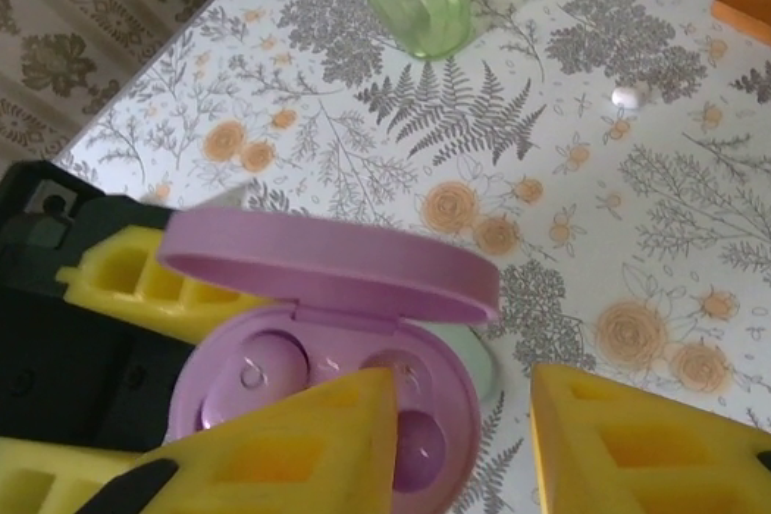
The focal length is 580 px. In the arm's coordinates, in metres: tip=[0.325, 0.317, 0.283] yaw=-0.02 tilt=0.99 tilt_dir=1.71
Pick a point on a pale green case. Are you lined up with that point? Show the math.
Pale green case: at (479, 360)
Spot straight below the gripper: (488, 412)
Gap right in the image: about -0.049 m
Gap up in the image: about 0.065 m
Image right, in the arm's axes = (cos(yaw), sin(yaw)) = (cos(-0.02), sin(-0.02)) = (1.000, -0.020)
Image up, in the arm's axes = (-sin(yaw), cos(yaw)) = (0.020, 1.000)
Move = gap right * image right + gap up * image up = -0.049 * (1.000, -0.020) + 0.065 * (0.020, 1.000) = (-0.048, 0.066) m
Goal = tip + move = (0.325, 0.317) + (-0.048, 0.066) = (0.277, 0.383) m
Length of the move = sqrt((-0.048)^2 + 0.066^2) = 0.082 m
Lined up (within 0.02 m)? 0.082 >= 0.02, so no
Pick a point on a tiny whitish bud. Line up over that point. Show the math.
Tiny whitish bud: at (626, 96)
Spot straight below the gripper: (488, 412)
Gap right in the image: about 0.067 m
Gap up in the image: about 0.242 m
Image right, in the arm's axes = (cos(yaw), sin(yaw)) = (cos(-0.02), sin(-0.02)) = (1.000, -0.020)
Image up, in the arm's axes = (-sin(yaw), cos(yaw)) = (0.020, 1.000)
Move = gap right * image right + gap up * image up = 0.067 * (1.000, -0.020) + 0.242 * (0.020, 1.000) = (0.072, 0.241) m
Goal = tip + move = (0.325, 0.317) + (0.072, 0.241) = (0.397, 0.558) m
Length of the move = sqrt(0.072^2 + 0.241^2) = 0.252 m
Lined up before moving (within 0.02 m)? 0.252 >= 0.02, so no
